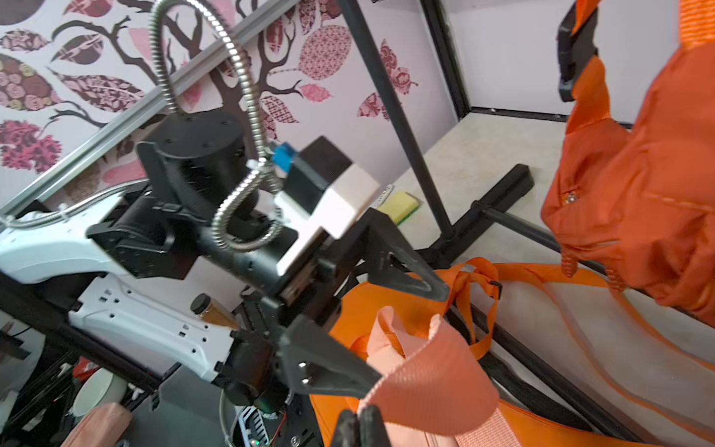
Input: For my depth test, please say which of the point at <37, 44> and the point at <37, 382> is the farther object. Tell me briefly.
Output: That's the point at <37, 382>.
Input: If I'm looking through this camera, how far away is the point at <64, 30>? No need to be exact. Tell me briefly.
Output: I'd say 550 mm.
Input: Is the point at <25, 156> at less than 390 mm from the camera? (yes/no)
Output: no
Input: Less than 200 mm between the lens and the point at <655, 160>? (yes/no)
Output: yes
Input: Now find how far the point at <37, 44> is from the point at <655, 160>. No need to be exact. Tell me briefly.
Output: Best guess: 773 mm.
